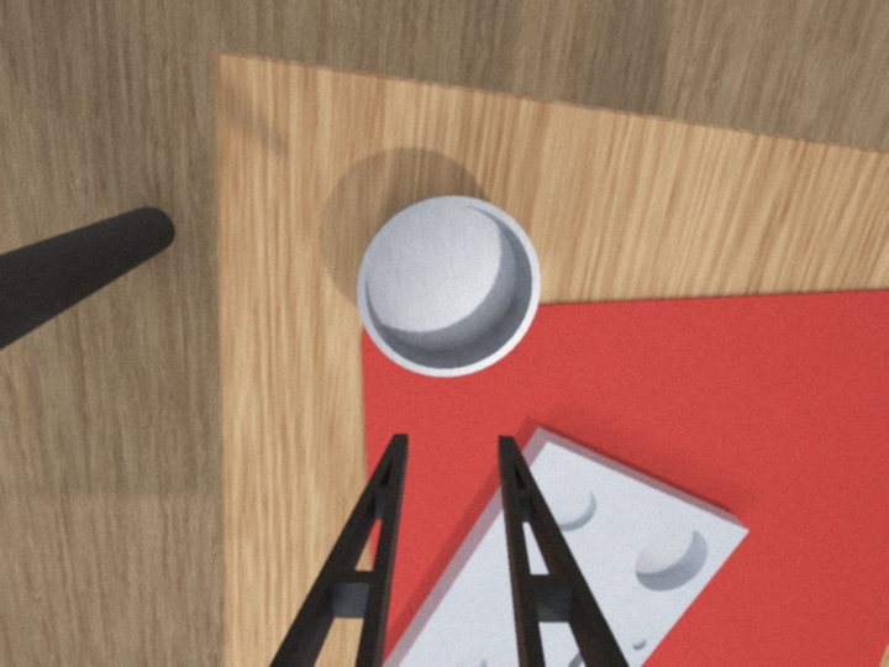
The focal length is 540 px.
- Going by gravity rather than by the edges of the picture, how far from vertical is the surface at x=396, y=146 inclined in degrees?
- approximately 90 deg
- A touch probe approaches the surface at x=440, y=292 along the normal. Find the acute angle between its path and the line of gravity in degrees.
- approximately 0 deg
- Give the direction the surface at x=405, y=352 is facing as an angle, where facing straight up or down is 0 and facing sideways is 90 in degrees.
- approximately 85 deg
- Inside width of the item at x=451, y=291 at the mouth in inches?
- approximately 3 inches
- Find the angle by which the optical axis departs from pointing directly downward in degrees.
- approximately 22 deg
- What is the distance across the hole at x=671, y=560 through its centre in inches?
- approximately 2 inches
